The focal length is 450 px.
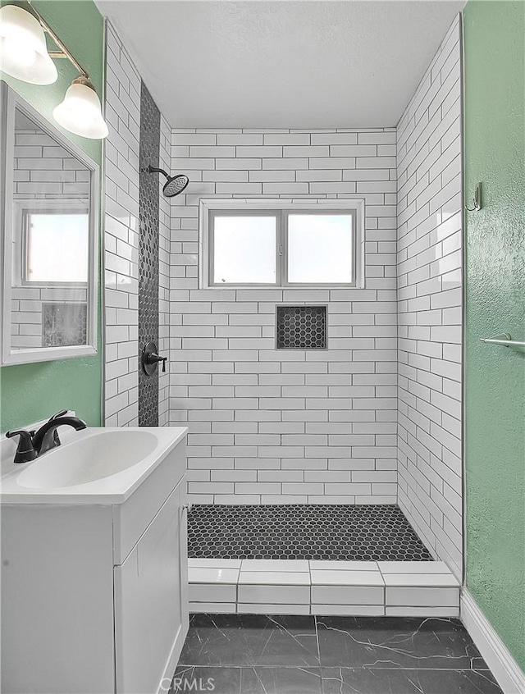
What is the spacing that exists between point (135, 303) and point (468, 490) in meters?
1.88

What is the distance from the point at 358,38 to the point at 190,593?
276cm

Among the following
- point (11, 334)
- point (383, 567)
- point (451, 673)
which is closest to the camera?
point (11, 334)

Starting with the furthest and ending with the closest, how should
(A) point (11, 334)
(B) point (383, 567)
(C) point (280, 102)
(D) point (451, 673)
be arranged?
(C) point (280, 102)
(B) point (383, 567)
(D) point (451, 673)
(A) point (11, 334)

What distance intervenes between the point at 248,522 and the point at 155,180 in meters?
2.24

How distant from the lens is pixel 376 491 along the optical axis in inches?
125

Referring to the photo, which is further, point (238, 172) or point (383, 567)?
point (238, 172)

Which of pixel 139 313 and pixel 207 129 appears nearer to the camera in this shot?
pixel 139 313

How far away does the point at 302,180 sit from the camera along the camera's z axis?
3156 mm

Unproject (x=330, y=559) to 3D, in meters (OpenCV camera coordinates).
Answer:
(0.36, 1.12, 2.37)

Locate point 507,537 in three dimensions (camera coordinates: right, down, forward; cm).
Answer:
(88, 69, 162)

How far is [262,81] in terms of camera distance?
101 inches

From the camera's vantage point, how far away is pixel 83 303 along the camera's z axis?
1.75m

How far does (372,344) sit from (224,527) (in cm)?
157

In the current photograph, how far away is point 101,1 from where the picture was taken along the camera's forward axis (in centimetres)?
197

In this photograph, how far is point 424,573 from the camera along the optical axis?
2.10 metres

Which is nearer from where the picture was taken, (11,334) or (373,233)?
(11,334)

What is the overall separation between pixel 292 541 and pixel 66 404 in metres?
1.55

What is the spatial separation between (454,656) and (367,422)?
1558 mm

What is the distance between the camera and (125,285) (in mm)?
2297

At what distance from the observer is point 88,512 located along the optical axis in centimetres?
111

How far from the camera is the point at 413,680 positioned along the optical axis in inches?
65.4

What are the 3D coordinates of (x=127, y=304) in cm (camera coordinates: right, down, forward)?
(-70, -22, 234)
